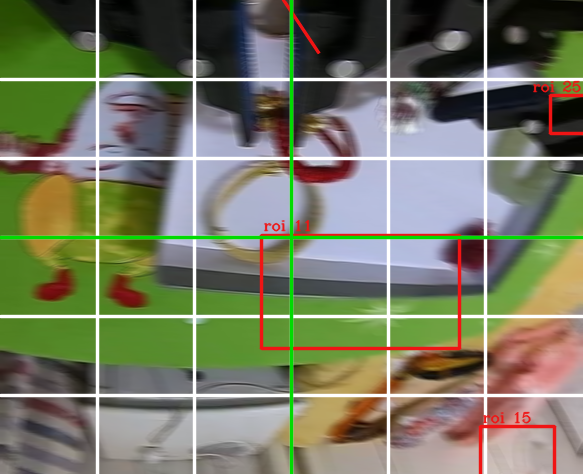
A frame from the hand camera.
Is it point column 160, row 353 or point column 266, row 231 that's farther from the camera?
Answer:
point column 160, row 353
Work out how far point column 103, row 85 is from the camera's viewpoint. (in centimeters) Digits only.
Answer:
11.9
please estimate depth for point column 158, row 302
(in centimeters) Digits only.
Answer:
20.8
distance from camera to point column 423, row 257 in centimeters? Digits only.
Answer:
25.6
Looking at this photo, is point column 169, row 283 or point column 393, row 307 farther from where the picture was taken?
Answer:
point column 393, row 307
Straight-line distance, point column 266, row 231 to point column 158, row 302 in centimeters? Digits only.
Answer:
8.5
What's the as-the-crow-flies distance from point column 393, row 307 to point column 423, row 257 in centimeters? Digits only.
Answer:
6.3
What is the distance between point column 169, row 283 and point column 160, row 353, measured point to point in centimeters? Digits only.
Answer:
11.6
